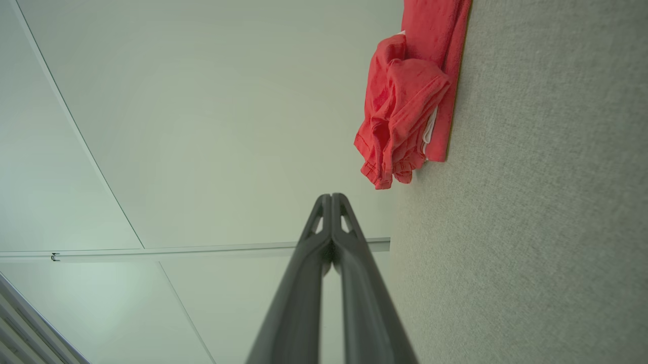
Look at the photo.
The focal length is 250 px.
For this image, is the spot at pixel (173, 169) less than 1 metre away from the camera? yes
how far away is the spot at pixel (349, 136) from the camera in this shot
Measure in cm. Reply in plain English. The estimated depth of the spot at pixel (349, 136) from the camera is 71.7 centimetres.
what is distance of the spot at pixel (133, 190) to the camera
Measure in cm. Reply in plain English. Along the camera's viewing axis, the spot at pixel (133, 190) is 77.4 centimetres out.
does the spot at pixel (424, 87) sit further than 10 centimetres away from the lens yes
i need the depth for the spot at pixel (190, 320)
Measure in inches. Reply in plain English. The estimated depth of the spot at pixel (190, 320) from the camera is 42.8 inches.
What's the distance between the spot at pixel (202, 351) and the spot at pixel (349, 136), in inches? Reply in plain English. The distance separating the spot at pixel (202, 351) and the spot at pixel (349, 136) is roughly 49.7 inches.
